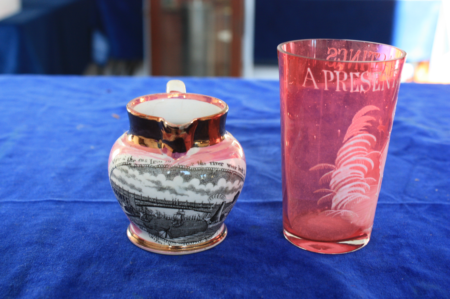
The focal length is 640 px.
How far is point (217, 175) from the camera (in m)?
0.34
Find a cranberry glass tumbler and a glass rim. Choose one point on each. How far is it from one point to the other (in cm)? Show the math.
Cranberry glass tumbler: at (335, 138), depth ≈ 33.8 cm
Glass rim: at (340, 61), depth ≈ 32.4 cm
Gap across the image ≈ 3.9 cm
Depth gap = 33.8 - 32.4 = 1.4 cm
Distance = sqrt(gap across the image^2 + depth gap^2) = sqrt(3.9^2 + 1.4^2) = 4.1 cm
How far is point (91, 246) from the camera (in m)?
0.36
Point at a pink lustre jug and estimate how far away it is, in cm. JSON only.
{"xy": [177, 171], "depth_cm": 33.4}
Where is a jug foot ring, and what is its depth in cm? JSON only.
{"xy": [174, 248], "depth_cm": 35.6}
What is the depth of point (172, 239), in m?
0.36
